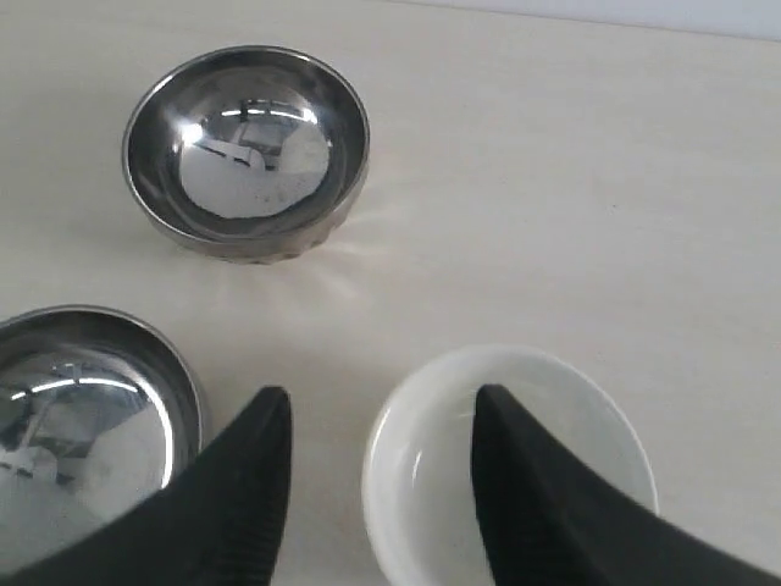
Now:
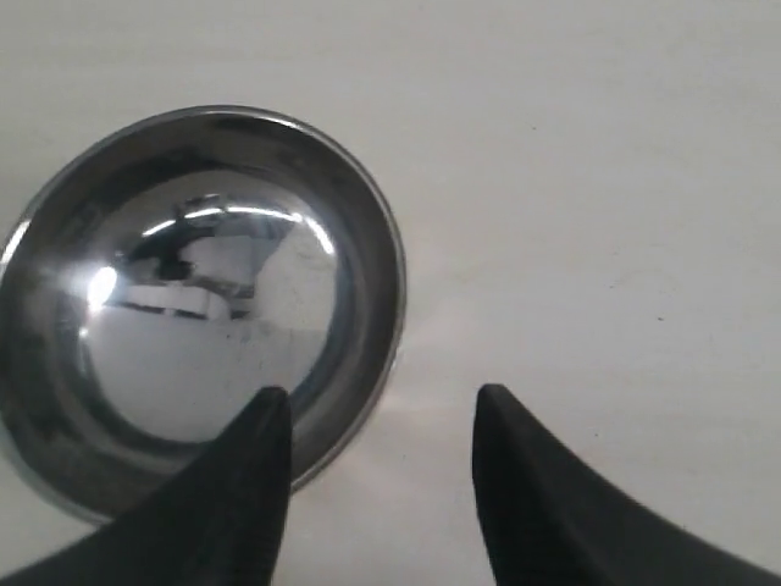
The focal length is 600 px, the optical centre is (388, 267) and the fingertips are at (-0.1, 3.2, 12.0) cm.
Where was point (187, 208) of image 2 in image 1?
[247, 105]
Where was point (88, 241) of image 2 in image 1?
[191, 108]
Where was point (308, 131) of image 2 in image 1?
[326, 69]
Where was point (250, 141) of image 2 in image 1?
[289, 71]
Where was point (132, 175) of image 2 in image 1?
[222, 76]
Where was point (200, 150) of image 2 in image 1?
[260, 72]
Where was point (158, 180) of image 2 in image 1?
[235, 83]
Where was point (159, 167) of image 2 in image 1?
[236, 76]
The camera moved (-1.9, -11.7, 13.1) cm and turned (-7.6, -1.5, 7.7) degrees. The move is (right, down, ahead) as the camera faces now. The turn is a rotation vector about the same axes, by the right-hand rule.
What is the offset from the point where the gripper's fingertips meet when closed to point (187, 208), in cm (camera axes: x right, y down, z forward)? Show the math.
Match in image 1: (247, 105)
Lens distortion: small
Corrected for the turn = (247, 105) rotated by (7.6, 1.5, -7.7) degrees = (231, 38)
Shift in y = 38 - 208 = -170 px
Pixels from centre = 38 - 267 = -229 px
Depth = (focal length · move down - pixels from centre · move ahead) / shift = (600 · (-11.7) - (-229) · 13.1) / (-170) = (-7020 - (-2999.9)) / (-170) = -4020.1 / (-170) = 23.6 cm
Right of the camera = (x - centre x) · depth / focal length = (187 - 388) · 23.6 / 600 = -7.9 cm
Down from the camera = (y - centre y) · depth / focal length = (208 - 267) · 23.6 / 600 = -2.3 cm
Offset = (right, down, depth) - fingertips = (-7.9, -2.3, 23.6) - (-0.1, 3.2, 12.0) = (-7.8, -5.5, 11.6) cm
If I closed now, would that point be between the fingertips? no
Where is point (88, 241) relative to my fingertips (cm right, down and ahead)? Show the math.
Match in image 1: (191, 108)
Lens distortion: small
Corrected for the turn = (191, 108) rotated by (7.6, 1.5, -7.7) degrees = (175, 50)
Shift in y = 50 - 241 = -191 px
Pixels from centre = 50 - 267 = -217 px
Depth = (focal length · move down - pixels from centre · move ahead) / shift = (600 · (-11.7) - (-217) · 13.1) / (-191) = (-7020 - (-2842.7)) / (-191) = -4177.3 / (-191) = 21.9 cm
Right of the camera ≈ -10.8 cm
Down from the camera ≈ -1.0 cm
Offset = (right, down, depth) - fingertips = (-10.8, -1.0, 21.9) - (-0.1, 3.2, 12.0) = (-10.7, -4.2, 9.9) cm
If I closed now, would that point be between the fingertips? no
